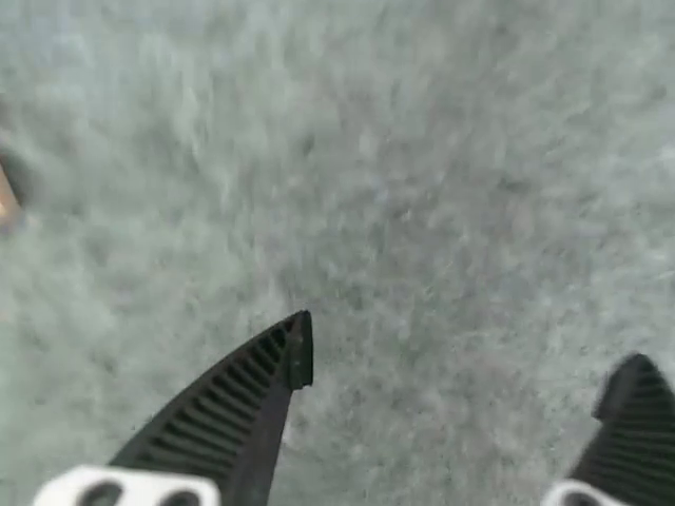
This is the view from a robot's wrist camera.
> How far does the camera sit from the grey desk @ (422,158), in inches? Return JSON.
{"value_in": 6.0}
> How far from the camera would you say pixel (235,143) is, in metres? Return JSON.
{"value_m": 0.149}
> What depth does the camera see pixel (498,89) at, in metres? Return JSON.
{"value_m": 0.153}
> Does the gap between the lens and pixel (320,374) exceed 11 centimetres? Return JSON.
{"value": true}
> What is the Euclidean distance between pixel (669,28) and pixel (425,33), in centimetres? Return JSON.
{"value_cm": 8.1}
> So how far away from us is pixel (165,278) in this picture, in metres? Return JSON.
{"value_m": 0.150}
